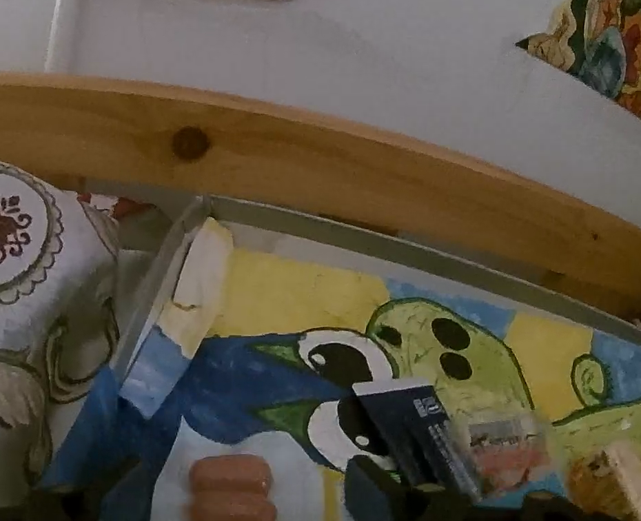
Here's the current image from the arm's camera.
- Which is further off, point (58, 315) or point (555, 225)?
- Point (555, 225)
- Which is further off, point (344, 37) or point (112, 134)?
- Point (344, 37)
- Which is further off, point (433, 222) or point (189, 495)?
- Point (433, 222)
